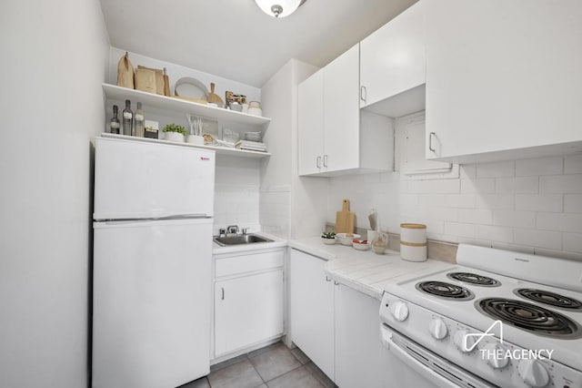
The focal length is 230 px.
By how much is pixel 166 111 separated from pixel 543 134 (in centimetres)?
263

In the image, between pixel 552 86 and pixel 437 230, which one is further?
pixel 437 230

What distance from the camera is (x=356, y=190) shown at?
2049 mm

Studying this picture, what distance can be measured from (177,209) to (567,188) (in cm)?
210

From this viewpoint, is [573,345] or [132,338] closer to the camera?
[573,345]

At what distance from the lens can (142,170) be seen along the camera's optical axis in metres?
1.45

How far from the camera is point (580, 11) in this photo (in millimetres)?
757

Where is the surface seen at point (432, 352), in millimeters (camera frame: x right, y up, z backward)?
(502, -563, -809)

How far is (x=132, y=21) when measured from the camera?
1.72 m

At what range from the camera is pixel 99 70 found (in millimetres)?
1577

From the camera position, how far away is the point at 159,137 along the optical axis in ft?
7.24

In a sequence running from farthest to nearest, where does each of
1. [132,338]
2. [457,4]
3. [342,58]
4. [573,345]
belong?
[342,58] → [132,338] → [457,4] → [573,345]

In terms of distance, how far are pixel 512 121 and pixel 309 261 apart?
141 centimetres

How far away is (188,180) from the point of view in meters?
1.61

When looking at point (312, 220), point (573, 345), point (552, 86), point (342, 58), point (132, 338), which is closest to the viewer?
point (573, 345)

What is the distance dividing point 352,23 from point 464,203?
150 cm

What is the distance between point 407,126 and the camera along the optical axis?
167 cm

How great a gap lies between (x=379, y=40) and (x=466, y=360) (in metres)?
1.65

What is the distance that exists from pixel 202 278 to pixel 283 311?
0.85 metres

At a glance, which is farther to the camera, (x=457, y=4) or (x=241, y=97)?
(x=241, y=97)

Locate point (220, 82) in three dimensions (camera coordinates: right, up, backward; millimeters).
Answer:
(-778, 1230, -2516)

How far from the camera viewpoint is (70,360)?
103 centimetres

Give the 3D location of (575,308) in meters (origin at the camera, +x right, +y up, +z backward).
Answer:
(1.00, -0.40, -0.80)
